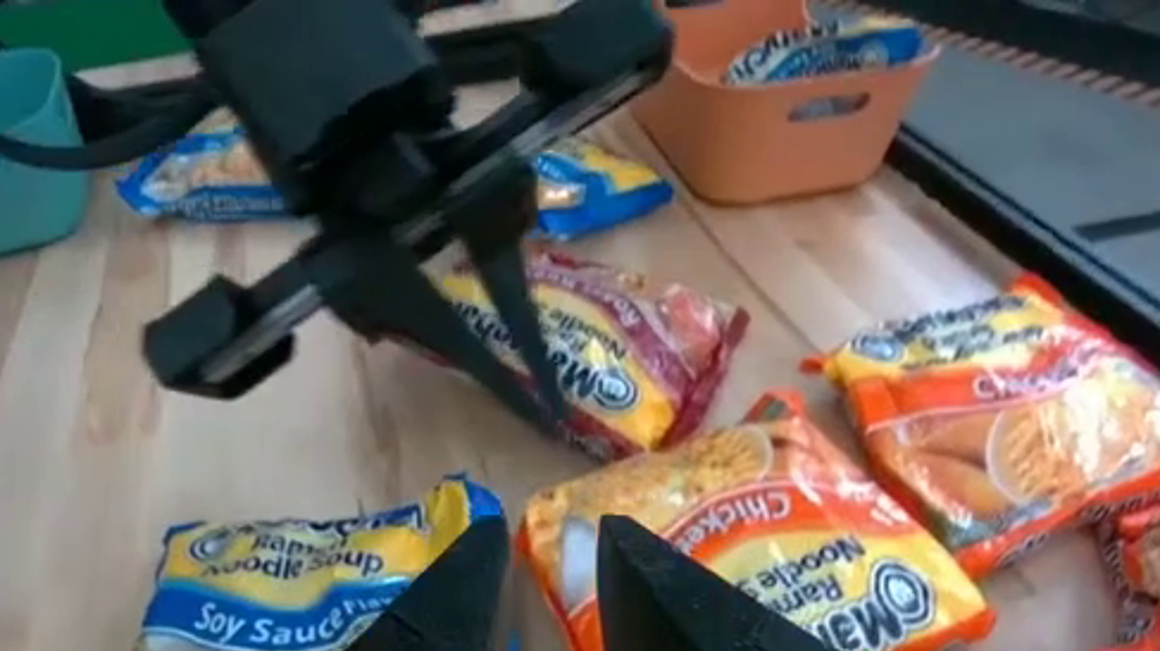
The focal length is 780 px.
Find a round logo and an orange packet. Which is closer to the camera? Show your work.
Round logo: pixel (899, 585), depth: about 25.0 cm
Orange packet: pixel (1032, 432), depth: about 28.2 cm
Depths: 25.0 < 28.2
Closer to the camera: round logo
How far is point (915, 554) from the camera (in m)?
0.26
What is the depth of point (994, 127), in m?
2.20
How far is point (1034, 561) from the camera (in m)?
0.28
